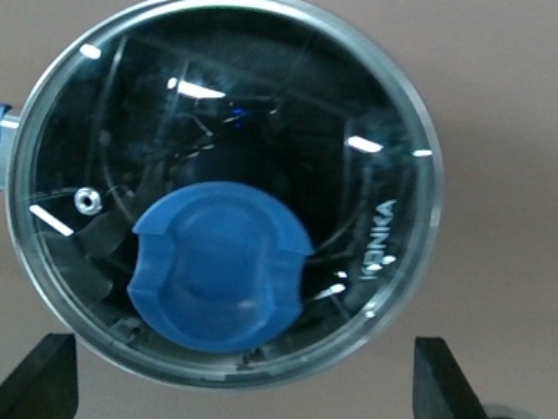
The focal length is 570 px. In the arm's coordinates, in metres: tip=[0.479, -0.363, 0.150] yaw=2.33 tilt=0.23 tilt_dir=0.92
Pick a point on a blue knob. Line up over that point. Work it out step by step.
Blue knob: pixel (217, 266)
Going straight down, the gripper lands at: (249, 287)
Error right in the image ≈ -0.009 m
Error up in the image ≈ 0.008 m
Image right, in the arm's axes = (cos(yaw), sin(yaw)) = (cos(2.33), sin(2.33)) = (-0.688, 0.725)
Image up, in the arm's axes = (-sin(yaw), cos(yaw)) = (-0.725, -0.688)
Move = error right × image right + error up × image up = -0.009 × (-0.688, 0.725) + 0.008 × (-0.725, -0.688) = (0.000, -0.012) m
Target = tip + move = (0.479, -0.363) + (0.000, -0.012) = (0.479, -0.375) m
Distance to move = √(0.000² + (-0.012)²) = 0.012 m
Lined up to begin with (within 0.02 m)? 0.012 < 0.02, so yes
